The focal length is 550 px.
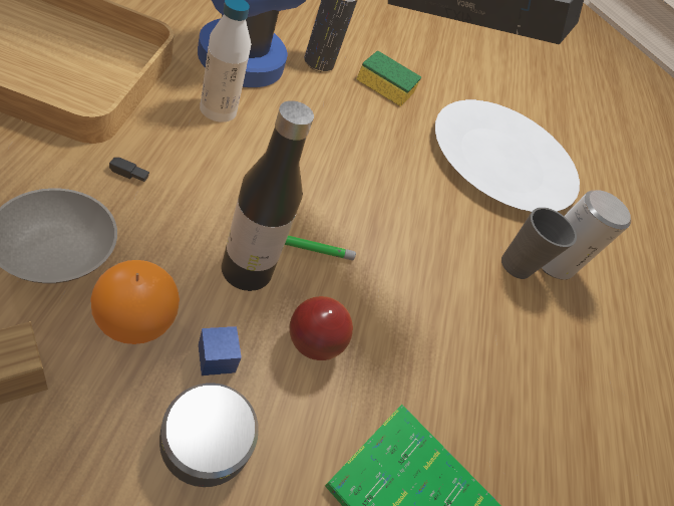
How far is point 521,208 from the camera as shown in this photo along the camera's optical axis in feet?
2.704

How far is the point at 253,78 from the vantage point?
32.15 inches

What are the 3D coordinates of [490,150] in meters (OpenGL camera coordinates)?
(0.256, 0.171, -0.922)

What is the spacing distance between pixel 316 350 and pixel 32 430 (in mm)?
262

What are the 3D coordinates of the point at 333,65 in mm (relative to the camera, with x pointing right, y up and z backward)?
(-6, 313, -916)

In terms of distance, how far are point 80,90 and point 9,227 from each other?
25.0 cm

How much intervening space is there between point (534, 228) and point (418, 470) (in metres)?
0.336

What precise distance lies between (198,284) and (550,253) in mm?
438

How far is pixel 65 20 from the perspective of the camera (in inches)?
31.14

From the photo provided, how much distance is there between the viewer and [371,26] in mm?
1060

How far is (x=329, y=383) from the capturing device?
57.6 cm

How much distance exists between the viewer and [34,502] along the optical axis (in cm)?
43.0

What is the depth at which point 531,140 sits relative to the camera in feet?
3.177

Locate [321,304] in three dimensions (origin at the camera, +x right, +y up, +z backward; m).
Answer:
(-0.016, -0.052, -0.554)

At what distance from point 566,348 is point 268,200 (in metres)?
0.446

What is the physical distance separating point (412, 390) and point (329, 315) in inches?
5.43

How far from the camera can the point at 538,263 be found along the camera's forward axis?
0.727 meters

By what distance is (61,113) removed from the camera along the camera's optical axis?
638 mm
